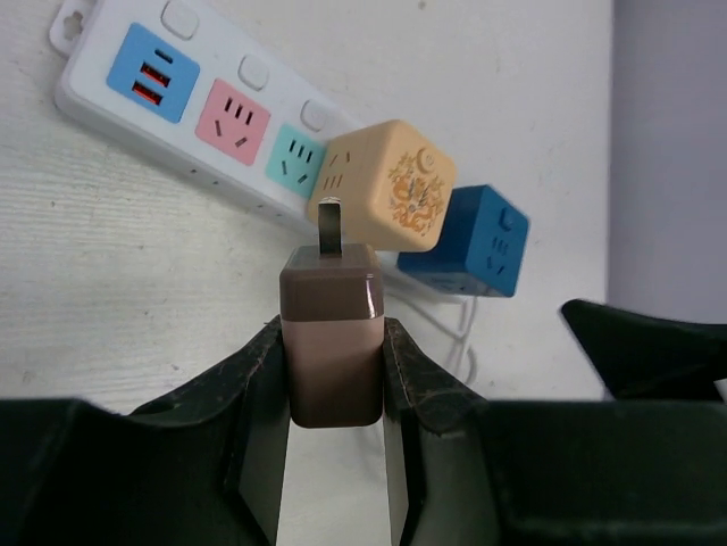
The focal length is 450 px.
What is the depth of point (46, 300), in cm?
20.7
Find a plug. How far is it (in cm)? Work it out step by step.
Pixel: (332, 283)
Edges: (280, 316), (381, 312)
Apparent size = √((381 − 280)² + (316 − 312)²) = 101 px
Physical size ≈ 2.6 cm
Distance = focal length × physical size ÷ apparent size = 450 × 2.6 ÷ 101 = 11.6 cm
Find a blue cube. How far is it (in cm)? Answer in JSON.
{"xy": [475, 258], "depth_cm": 27.2}
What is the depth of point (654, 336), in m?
0.23
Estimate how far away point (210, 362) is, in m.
0.26
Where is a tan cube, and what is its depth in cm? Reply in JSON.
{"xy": [390, 176], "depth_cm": 22.4}
